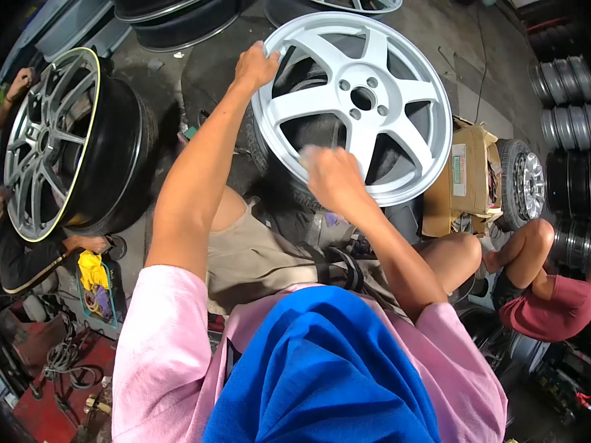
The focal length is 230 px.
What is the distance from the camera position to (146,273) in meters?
0.179

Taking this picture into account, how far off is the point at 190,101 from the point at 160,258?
0.718 metres

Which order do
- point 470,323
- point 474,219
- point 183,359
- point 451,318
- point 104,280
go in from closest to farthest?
1. point 183,359
2. point 451,318
3. point 104,280
4. point 474,219
5. point 470,323

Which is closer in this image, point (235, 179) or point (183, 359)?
point (183, 359)

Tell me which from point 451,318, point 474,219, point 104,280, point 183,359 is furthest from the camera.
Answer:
point 474,219

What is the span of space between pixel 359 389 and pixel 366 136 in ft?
1.315

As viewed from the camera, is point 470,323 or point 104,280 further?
point 470,323

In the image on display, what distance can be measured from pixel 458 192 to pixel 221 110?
0.759 meters

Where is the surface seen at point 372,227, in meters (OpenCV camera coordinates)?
(0.105, 0.008, 0.298)

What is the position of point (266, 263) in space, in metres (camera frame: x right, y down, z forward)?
(-0.052, 0.076, 0.401)

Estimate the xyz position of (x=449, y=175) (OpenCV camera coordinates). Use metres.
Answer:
(0.562, -0.174, 0.678)

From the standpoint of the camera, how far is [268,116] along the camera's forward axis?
37.8cm

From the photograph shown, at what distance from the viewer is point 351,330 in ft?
0.792

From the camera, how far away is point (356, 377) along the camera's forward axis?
14.1 cm

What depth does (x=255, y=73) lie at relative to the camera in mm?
303

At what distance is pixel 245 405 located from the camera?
0.424 ft

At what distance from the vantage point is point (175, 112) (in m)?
0.664

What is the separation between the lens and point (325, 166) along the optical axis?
306 millimetres

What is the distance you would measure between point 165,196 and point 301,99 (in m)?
0.291

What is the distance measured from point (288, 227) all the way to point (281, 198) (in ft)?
0.322

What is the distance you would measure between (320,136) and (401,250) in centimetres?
55.6

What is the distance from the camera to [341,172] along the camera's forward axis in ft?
0.996
